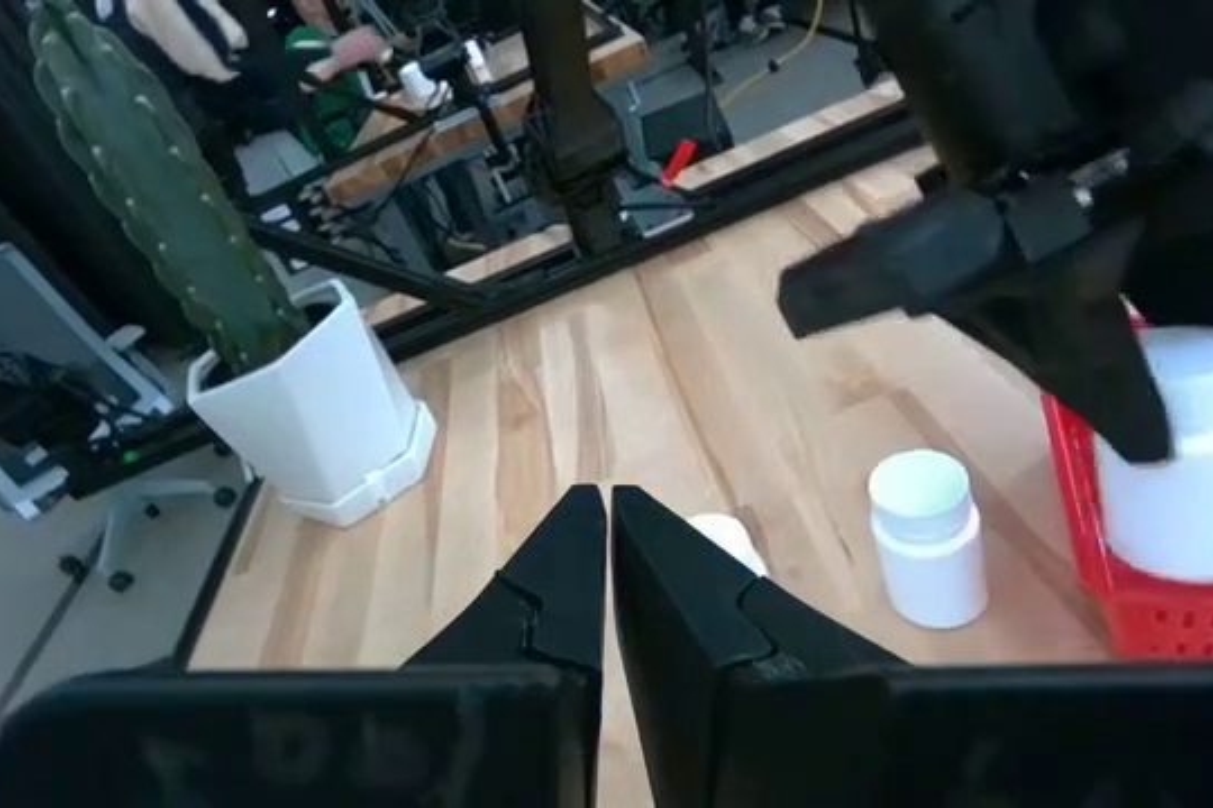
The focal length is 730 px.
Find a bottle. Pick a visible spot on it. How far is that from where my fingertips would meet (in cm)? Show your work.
Where the fingertips would meet: at (622, 523), depth: about 10.9 cm
Bottle: at (1187, 503), depth: about 21.4 cm
Forward = object depth - fingertip depth = 21.4 - 10.9 = 10.5 cm
Right of the fingertips: about 17.8 cm
Down from the fingertips: about 1.3 cm
Total distance = sqrt(forward^2 + right^2 + down^2) = sqrt(10.5^2 + 17.8^2 + 1.3^2) = 20.7 cm
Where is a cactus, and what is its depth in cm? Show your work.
Location: (129, 138)
Edges: (111, 208), (199, 150)
Span in pixels = sqrt((199 - 111)^2 + (208 - 150)^2) = 105 px
True span: about 6.3 cm
Depth = focal length * true span / span in pixels = 730 * 6.3 / 105 = 43.8 cm
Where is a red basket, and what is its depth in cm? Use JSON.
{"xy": [1175, 620], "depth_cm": 22.6}
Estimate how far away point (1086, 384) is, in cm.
20.3
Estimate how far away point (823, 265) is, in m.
0.18
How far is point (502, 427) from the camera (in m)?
0.57
